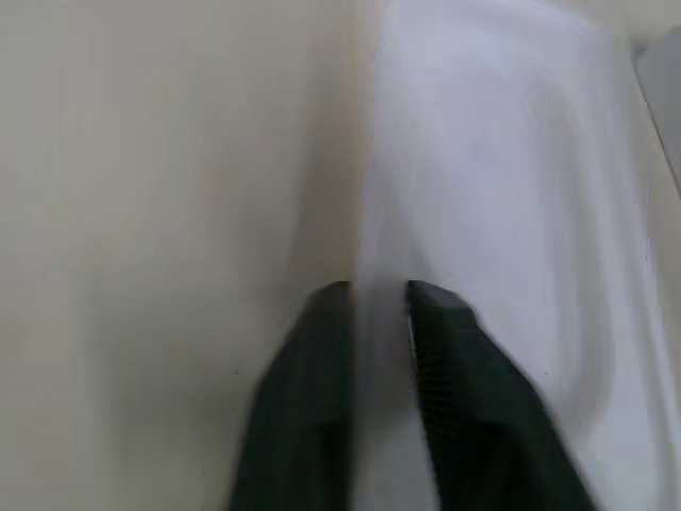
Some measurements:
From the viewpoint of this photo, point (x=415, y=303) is 85 mm away.
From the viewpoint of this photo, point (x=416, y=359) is 86 mm away.
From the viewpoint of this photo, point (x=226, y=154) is 108 mm away.
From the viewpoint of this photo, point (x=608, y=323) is 119 mm away.
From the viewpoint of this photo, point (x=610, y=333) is 118 mm away.
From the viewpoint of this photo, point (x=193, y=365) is 90 mm away.
